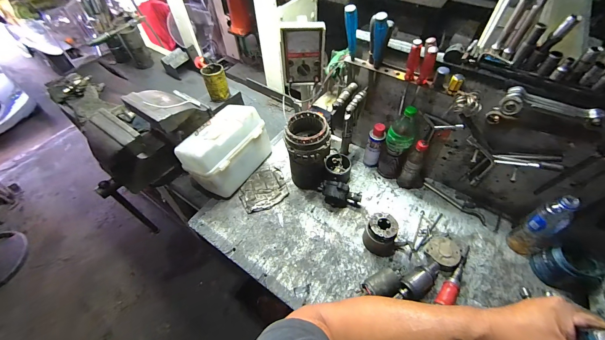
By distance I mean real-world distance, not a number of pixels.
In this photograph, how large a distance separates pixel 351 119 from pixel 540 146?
45.5 cm

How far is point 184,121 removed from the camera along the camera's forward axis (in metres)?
0.820

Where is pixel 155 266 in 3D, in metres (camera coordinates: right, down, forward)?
(-0.862, 0.563, 1.484)

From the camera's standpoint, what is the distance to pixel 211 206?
33.03 inches

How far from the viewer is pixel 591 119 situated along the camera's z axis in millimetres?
475

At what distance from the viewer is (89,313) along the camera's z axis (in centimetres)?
131.9

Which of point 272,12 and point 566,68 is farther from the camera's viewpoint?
point 272,12

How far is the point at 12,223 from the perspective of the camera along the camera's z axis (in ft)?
5.635

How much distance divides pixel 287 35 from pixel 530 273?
2.987ft

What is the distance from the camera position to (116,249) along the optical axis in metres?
1.624

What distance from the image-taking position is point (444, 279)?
66.6 cm

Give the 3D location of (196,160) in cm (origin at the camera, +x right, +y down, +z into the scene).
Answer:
(-30.1, -2.8, 72.3)

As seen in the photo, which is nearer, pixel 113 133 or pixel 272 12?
pixel 113 133

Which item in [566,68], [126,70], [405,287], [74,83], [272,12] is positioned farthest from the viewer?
[126,70]

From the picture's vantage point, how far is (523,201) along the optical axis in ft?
2.397

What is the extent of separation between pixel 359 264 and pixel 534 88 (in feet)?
1.844

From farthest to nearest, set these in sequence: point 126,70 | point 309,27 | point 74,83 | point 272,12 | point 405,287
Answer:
point 126,70 > point 74,83 > point 272,12 > point 309,27 > point 405,287

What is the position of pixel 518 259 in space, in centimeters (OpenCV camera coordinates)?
(59.2, 24.6, 69.5)

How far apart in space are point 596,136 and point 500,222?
0.360 meters

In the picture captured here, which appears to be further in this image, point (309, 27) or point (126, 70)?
point (126, 70)

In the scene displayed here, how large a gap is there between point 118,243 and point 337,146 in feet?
5.216

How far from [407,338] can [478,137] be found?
0.520 meters

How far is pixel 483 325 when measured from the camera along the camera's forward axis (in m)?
0.326
